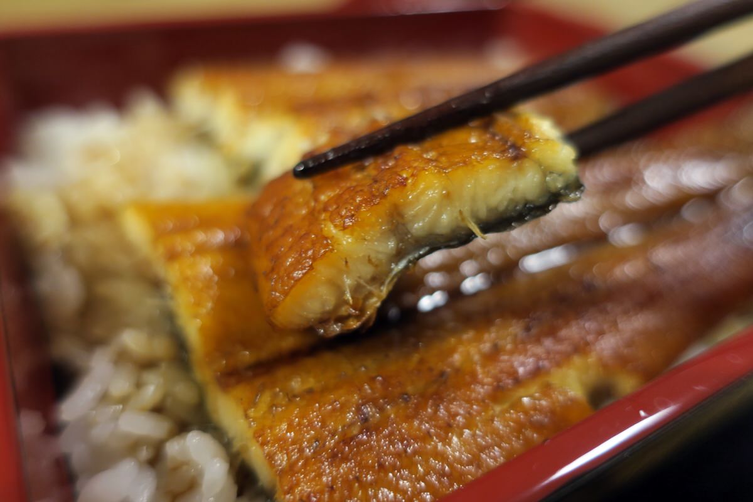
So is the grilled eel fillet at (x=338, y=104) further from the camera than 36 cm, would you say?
No.
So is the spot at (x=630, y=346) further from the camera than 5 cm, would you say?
Yes.
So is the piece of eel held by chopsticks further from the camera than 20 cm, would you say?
No.
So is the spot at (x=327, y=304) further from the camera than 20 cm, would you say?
No.
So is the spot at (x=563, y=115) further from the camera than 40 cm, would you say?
No.
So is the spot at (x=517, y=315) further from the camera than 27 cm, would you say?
No.
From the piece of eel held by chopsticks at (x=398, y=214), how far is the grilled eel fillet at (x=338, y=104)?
6.1 cm.
